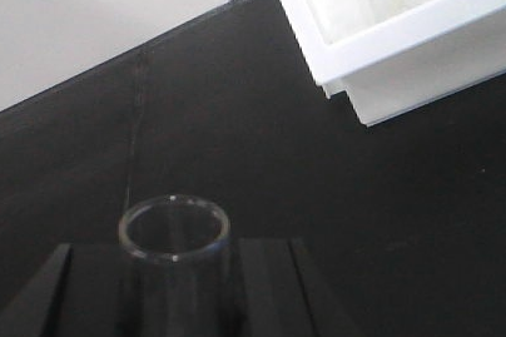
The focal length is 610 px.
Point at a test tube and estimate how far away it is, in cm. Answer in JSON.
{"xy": [175, 335], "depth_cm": 9.3}
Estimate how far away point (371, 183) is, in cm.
32.0
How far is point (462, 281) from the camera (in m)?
0.253
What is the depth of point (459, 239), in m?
0.269
